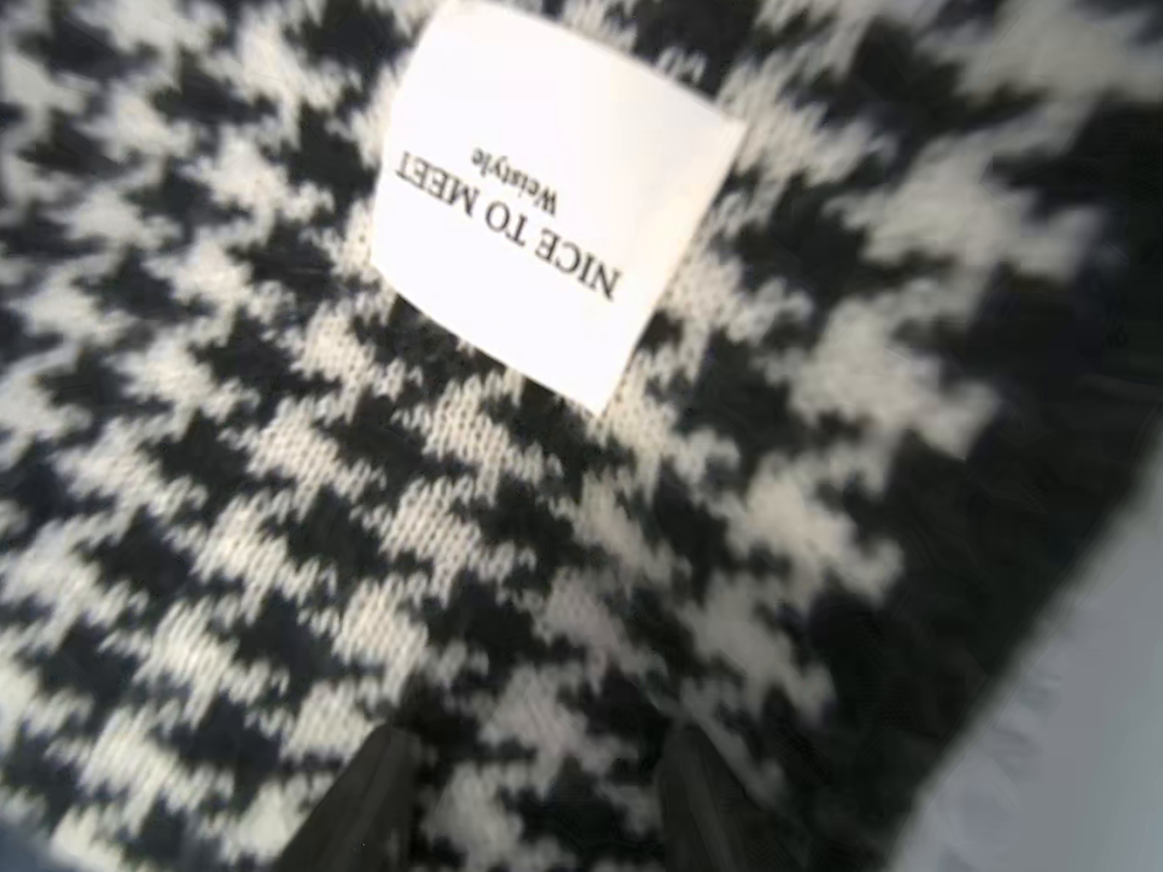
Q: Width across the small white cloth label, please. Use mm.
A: 48
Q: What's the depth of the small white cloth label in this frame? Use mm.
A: 81
